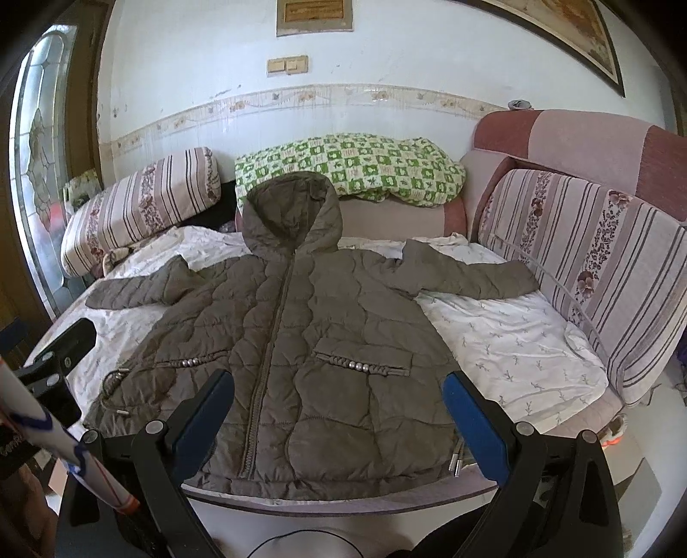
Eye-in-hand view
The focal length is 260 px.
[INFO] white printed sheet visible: yes
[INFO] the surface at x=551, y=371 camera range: 32.7 cm
